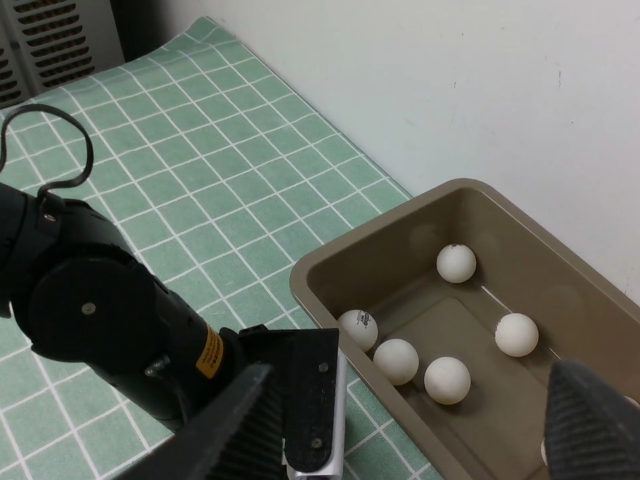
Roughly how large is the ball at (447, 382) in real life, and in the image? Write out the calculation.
Physical span ≈ 4.1 cm
Opposite edges: (447, 357), (447, 404)
Apparent span = 404 − 357 = 47 px
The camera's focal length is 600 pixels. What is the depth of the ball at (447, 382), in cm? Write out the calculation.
Distance = focal length × physical span ÷ apparent span = 600 × 4.1 ÷ 47 = 52.3 cm
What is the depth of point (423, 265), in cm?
63.4
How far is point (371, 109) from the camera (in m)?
0.716
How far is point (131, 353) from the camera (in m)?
0.315
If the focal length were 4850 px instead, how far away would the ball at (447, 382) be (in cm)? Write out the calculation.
Distance = focal length × physical span ÷ apparent span = 4850 × 4.1 ÷ 47 = 423.1 cm
